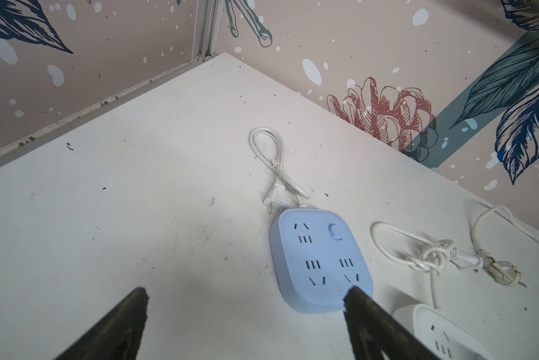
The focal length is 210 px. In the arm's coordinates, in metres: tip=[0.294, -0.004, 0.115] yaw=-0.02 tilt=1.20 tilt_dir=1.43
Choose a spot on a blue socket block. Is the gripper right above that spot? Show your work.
Blue socket block: at (321, 257)
Where the gripper would land: (202, 331)
Gap right in the picture ≈ 0.110 m
Gap up in the picture ≈ 0.058 m
Picture right, in the arm's axes = (cos(yaw), sin(yaw)) = (cos(-0.02), sin(-0.02)) = (1.000, -0.020)
Picture up, in the arm's axes = (-sin(yaw), cos(yaw)) = (0.020, 1.000)
Move = gap right × picture right + gap up × picture up = 0.110 × (1.000, -0.020) + 0.058 × (0.020, 1.000) = (0.111, 0.056) m
Goal = tip + move = (0.294, -0.004) + (0.111, 0.056) = (0.405, 0.052) m
Distance to move = √(0.111² + 0.056²) = 0.124 m
Lined up (within 0.02 m)? 0.124 ≥ 0.02, so no
